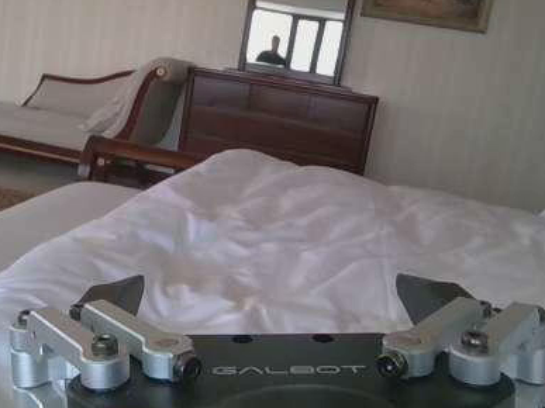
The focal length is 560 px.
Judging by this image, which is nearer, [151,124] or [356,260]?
[356,260]

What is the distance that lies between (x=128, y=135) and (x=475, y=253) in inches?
93.35

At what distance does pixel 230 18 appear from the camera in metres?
3.56

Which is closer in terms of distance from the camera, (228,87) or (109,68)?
(228,87)

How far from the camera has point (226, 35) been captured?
3.59 metres

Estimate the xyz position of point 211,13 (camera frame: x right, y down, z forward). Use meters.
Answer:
(-0.399, -1.260, 3.564)

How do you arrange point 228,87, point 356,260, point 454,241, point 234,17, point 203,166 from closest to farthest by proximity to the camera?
point 356,260 < point 454,241 < point 203,166 < point 228,87 < point 234,17

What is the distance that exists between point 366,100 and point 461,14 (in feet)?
2.99

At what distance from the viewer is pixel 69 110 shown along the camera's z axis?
363.9 cm

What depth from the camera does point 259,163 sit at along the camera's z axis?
1658 mm

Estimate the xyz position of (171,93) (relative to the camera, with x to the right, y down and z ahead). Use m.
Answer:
(-0.611, -0.667, 3.283)

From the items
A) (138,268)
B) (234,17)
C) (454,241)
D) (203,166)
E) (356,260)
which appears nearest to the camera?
(138,268)

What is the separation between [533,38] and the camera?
134.67 inches

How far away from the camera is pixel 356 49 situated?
3534 mm

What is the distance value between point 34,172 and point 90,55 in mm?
902

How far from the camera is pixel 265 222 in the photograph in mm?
1058

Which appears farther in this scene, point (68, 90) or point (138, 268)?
point (68, 90)

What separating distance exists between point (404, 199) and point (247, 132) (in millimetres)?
1812

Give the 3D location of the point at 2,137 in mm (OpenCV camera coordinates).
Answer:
(-1585, -391, 3148)

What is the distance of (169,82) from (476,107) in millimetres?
1923

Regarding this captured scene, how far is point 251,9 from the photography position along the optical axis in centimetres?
349.4

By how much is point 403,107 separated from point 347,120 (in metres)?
0.59

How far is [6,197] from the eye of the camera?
111.90 inches
